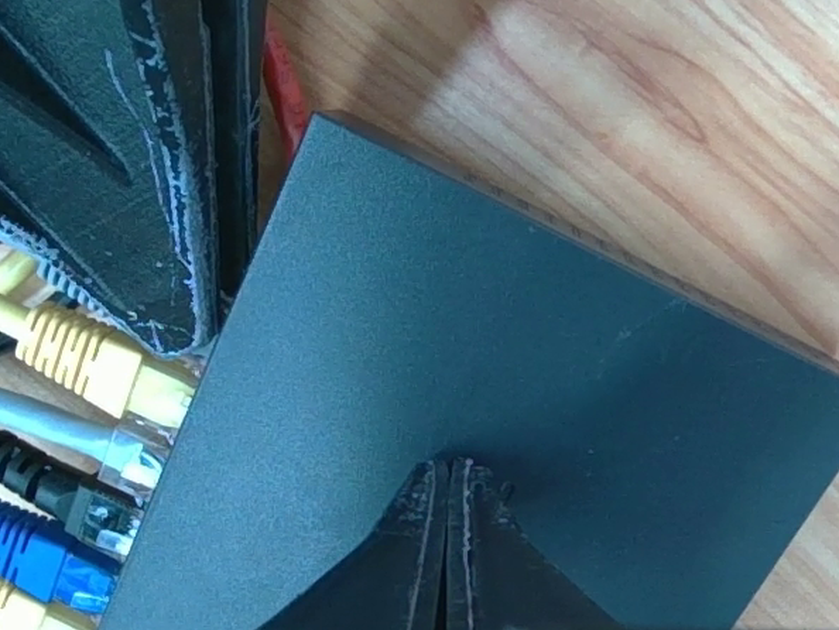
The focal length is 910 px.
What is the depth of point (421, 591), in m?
0.095
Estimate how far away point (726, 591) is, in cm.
15.1
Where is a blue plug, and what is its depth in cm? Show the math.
Position in the image: (10, 547)
Edge pixels: (18, 590), (57, 521)
Apparent size = sqrt((57 - 18)^2 + (590 - 521)^2) = 79 px
Actual size: about 1.6 cm
Distance from the camera = focal length * actual size / apparent size = 910 * 1.6 / 79 = 18.4 cm
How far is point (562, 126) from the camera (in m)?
0.163
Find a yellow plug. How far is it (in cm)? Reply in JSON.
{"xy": [85, 356], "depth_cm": 17.5}
